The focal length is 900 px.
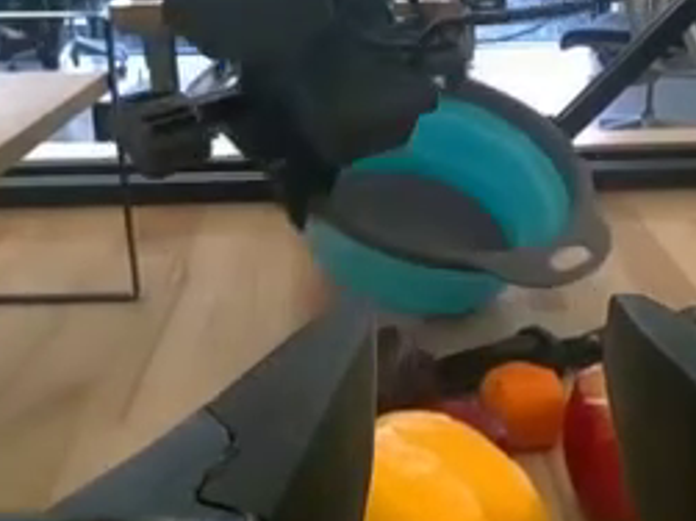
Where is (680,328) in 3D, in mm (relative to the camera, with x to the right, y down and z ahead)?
(35, 7, 93)

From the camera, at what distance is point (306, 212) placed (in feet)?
1.56

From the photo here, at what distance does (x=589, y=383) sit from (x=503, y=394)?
4.4 centimetres

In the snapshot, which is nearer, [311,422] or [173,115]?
[311,422]

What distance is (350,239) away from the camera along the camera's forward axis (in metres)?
0.47

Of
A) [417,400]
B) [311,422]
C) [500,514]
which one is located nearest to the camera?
[311,422]

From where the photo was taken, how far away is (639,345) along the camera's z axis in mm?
92

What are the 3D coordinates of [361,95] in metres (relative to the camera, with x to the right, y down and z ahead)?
(0.006, -0.072, 0.387)

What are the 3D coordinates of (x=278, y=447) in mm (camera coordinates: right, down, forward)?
(-5, 14, 69)

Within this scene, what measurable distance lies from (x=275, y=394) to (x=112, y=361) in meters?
0.46

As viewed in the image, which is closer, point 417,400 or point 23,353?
point 417,400

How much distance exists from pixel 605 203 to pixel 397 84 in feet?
1.23

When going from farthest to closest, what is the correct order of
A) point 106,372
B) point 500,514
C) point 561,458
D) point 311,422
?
point 106,372
point 561,458
point 500,514
point 311,422

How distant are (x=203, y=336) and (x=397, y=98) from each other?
0.21 metres

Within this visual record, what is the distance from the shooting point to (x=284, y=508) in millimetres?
64

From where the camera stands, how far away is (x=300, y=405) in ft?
0.25

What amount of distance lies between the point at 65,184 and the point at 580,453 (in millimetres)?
522

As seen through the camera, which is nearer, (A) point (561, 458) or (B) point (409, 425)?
(B) point (409, 425)

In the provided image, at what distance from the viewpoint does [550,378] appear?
420mm

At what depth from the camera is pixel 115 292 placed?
595 mm

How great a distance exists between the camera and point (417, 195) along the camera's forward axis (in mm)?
498

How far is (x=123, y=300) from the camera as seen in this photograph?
588 millimetres

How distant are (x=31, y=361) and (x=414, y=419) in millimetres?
280
